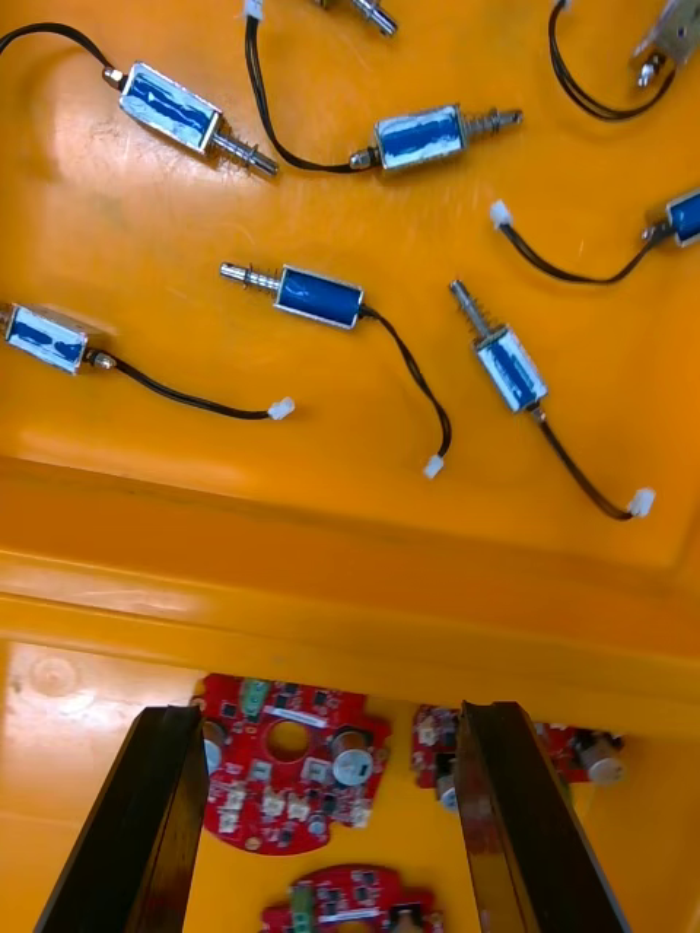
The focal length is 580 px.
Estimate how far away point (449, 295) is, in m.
0.215
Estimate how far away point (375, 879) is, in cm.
27.4
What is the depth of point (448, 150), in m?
0.191
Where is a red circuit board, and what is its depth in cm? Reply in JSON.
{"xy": [328, 898], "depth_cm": 27.6}
